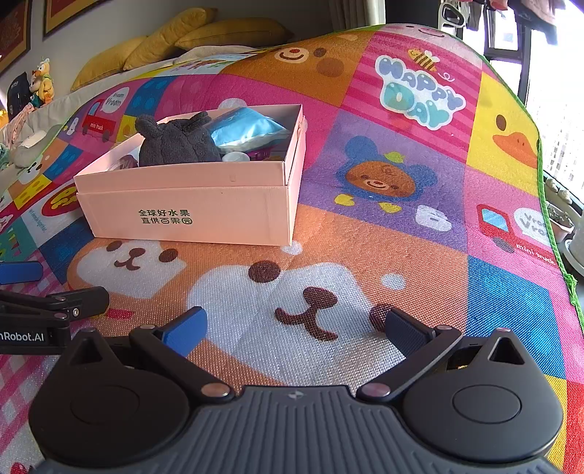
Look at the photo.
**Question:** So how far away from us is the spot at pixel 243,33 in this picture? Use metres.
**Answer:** 0.737 m

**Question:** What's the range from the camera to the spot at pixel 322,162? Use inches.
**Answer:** 13.1 in

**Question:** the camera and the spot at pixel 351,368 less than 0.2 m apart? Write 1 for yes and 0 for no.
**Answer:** 1

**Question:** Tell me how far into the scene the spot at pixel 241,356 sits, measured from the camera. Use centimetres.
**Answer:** 13.4 cm

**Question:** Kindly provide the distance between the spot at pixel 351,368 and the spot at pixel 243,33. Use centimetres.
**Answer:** 104.1 cm

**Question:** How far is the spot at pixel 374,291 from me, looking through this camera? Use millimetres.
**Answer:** 170 mm

